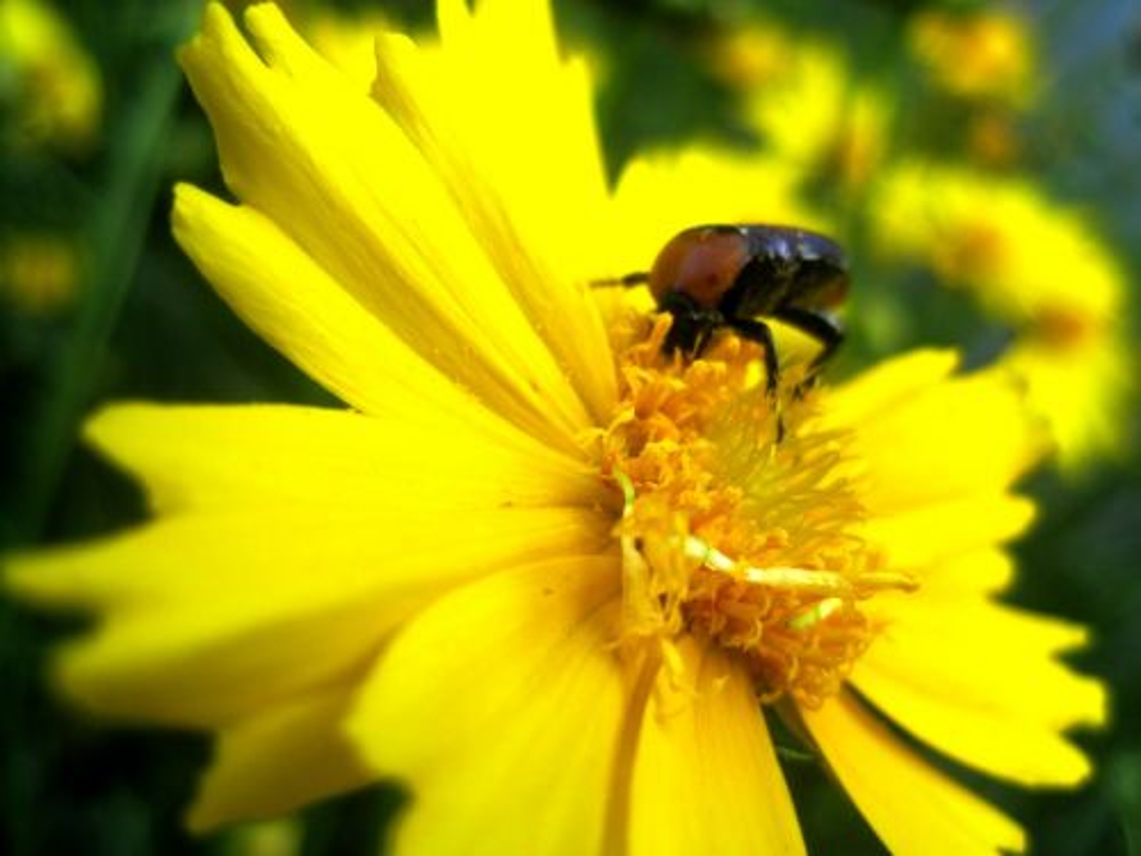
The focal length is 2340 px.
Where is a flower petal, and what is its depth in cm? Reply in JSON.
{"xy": [334, 459], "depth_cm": 7.9}
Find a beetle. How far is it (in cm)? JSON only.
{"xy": [749, 286], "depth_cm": 9.6}
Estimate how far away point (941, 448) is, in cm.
10.6
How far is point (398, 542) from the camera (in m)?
0.079
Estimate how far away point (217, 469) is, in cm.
7.6
